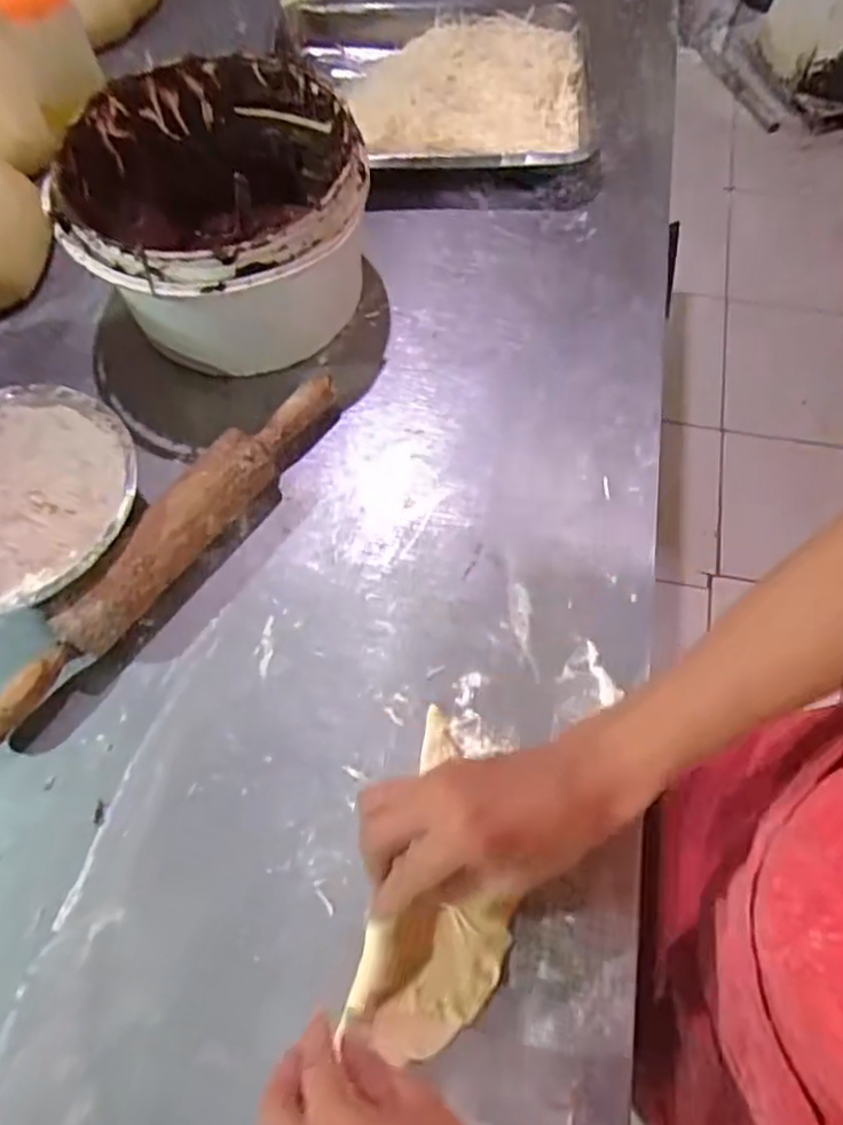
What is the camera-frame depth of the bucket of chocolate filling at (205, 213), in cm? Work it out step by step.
Opposite edges: (41, 197), (367, 197)
Real span parallel to the image plane ~ 28.3 cm
Span in the image = 367 - 41 = 326 px
Focal length ~ 710 px
Depth = focal length * real span / span in the image = 710 * 28.3 / 326 = 61.6 cm
